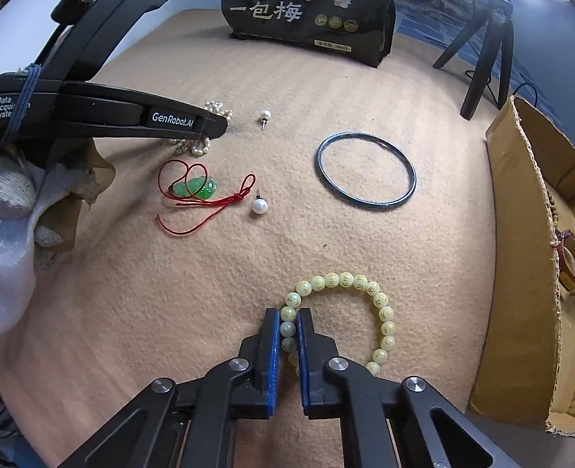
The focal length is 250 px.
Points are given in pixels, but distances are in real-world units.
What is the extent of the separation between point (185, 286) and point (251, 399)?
0.08m

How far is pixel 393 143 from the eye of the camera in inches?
6.76

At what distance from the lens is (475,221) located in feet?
0.46

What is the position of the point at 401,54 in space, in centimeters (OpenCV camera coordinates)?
(16.2, -26.1, 26.4)

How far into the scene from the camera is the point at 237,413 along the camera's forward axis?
61mm

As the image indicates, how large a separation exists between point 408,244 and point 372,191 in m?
0.04

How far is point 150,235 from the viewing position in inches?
5.54

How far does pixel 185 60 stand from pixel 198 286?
304 millimetres

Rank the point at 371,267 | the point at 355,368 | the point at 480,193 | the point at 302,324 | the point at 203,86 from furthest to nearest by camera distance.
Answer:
the point at 203,86 > the point at 480,193 > the point at 371,267 > the point at 302,324 > the point at 355,368

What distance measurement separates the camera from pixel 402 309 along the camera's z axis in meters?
0.12

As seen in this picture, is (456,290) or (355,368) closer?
(355,368)

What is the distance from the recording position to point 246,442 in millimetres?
90

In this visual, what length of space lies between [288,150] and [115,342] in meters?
0.17

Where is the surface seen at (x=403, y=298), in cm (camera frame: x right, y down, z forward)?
(6.2, 3.3, 12.0)

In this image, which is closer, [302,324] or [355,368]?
[355,368]

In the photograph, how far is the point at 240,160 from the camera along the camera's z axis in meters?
0.16

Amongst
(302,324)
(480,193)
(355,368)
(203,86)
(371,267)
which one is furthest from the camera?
(203,86)

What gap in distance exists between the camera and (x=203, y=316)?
0.12 metres

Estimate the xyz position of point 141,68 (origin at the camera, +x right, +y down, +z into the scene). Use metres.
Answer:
(-0.211, -0.246, 0.260)

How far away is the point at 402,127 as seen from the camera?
7.13 inches

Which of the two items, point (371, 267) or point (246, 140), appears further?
point (246, 140)

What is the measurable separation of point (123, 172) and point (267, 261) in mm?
142

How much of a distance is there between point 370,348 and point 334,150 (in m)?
0.13
